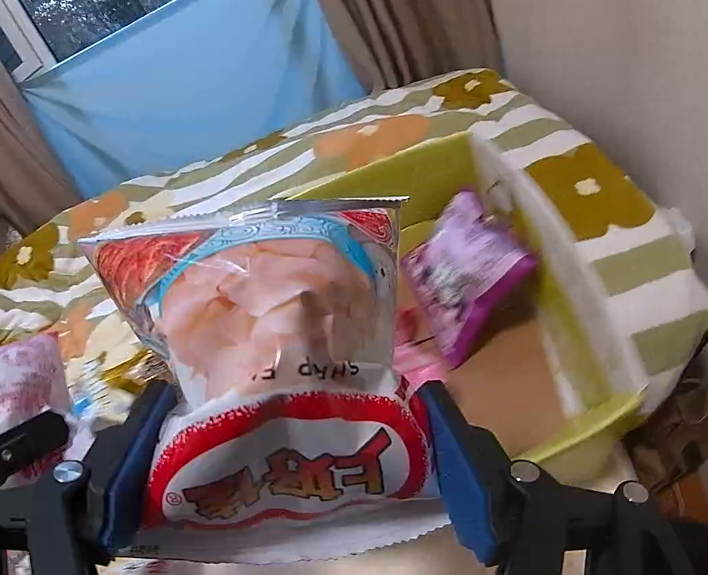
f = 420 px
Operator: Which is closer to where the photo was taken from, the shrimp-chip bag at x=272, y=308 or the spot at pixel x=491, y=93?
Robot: shrimp-chip bag at x=272, y=308
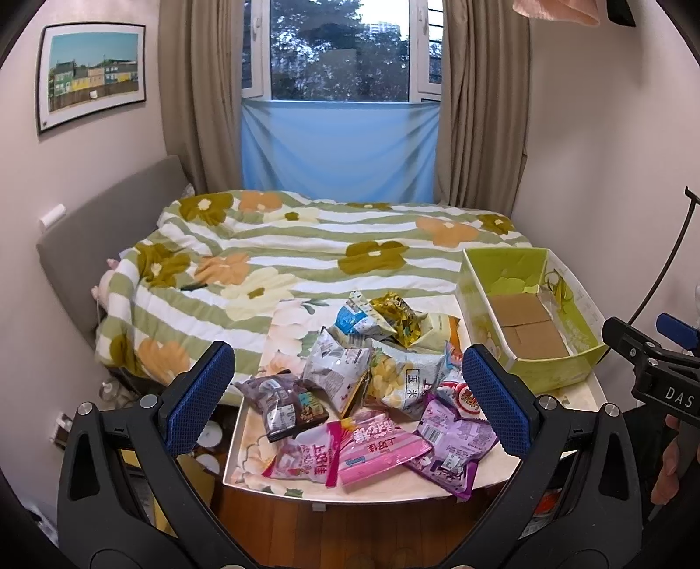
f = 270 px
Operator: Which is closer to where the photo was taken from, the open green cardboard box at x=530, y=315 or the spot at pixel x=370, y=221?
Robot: open green cardboard box at x=530, y=315
